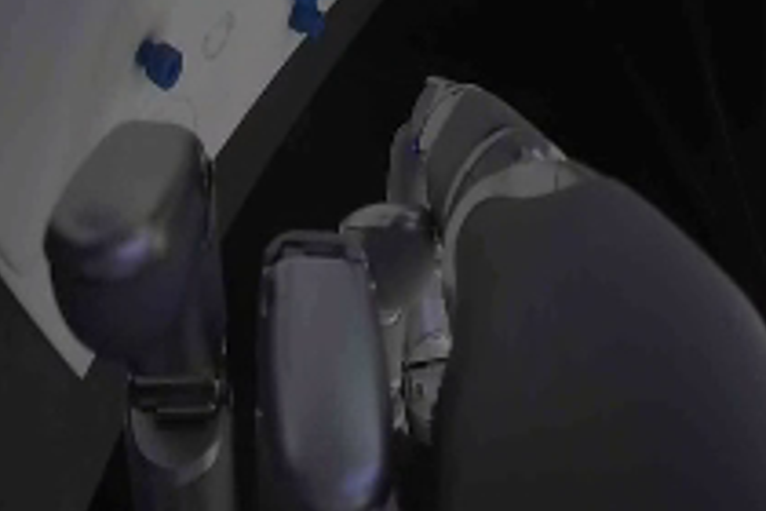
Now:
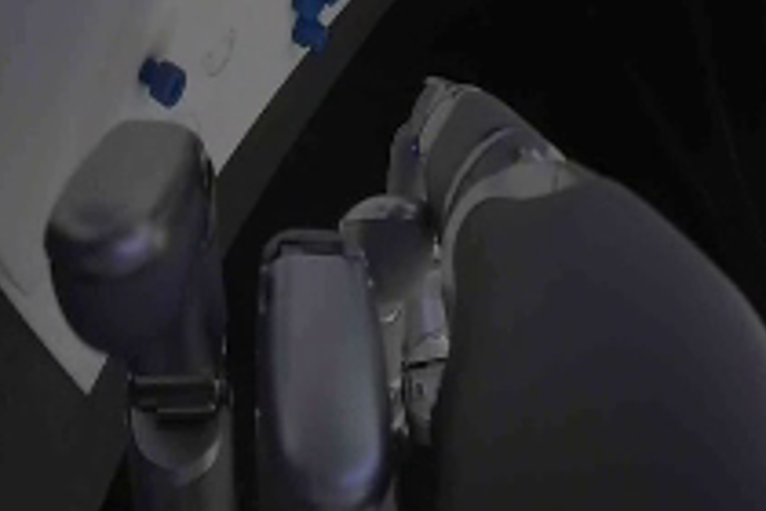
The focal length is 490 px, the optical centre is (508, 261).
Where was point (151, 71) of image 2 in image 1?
[148, 52]
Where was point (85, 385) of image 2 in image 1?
[80, 369]
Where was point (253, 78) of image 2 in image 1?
[250, 63]
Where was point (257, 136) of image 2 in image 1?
[253, 121]
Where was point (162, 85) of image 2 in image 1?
[158, 66]
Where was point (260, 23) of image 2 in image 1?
[258, 7]
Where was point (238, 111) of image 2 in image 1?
[235, 95]
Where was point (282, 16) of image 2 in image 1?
[280, 1]
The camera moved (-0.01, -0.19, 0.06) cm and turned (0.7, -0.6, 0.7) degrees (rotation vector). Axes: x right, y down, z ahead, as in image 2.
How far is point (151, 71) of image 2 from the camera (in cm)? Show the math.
Same point in image 1: (148, 52)
Lens distortion: too large to triangulate
Depth: about 14.5 cm
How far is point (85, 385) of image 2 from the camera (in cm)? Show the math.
Same point in image 1: (80, 369)
Lens distortion: too large to triangulate
Depth: about 20.0 cm
